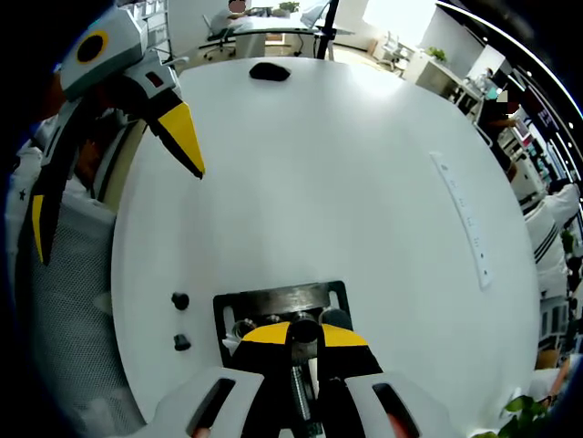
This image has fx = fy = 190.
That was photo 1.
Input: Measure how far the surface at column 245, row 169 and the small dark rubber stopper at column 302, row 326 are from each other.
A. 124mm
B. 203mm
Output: B
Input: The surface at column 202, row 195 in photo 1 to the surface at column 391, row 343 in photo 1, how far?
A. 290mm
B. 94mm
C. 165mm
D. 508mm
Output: A
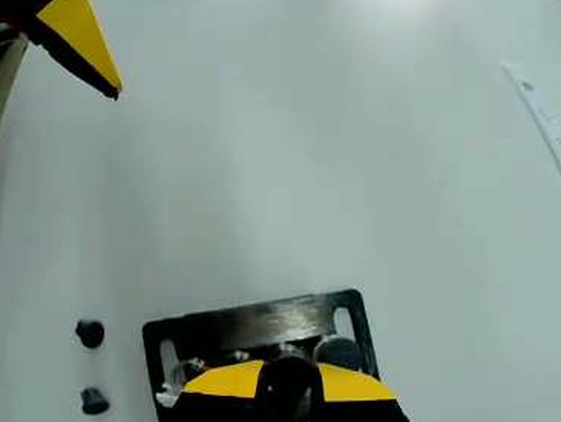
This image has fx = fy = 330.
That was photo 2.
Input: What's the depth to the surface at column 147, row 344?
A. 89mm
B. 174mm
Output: B
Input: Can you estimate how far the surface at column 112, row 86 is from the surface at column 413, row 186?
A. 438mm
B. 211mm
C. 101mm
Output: B
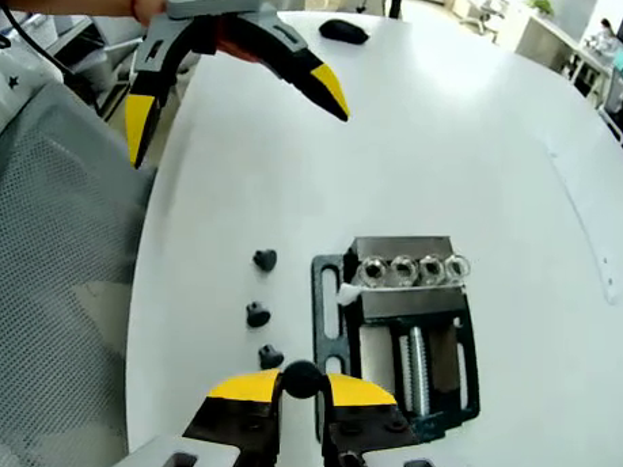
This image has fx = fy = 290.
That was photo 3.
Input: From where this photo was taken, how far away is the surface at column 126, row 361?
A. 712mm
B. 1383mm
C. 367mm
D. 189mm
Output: D
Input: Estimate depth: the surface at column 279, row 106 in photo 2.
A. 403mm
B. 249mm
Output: B
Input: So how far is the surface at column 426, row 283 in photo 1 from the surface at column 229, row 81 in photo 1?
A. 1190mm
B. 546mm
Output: B
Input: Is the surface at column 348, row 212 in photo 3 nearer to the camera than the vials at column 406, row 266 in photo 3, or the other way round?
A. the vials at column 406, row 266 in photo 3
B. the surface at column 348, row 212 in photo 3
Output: A
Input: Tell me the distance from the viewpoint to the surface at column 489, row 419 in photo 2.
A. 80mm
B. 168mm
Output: B
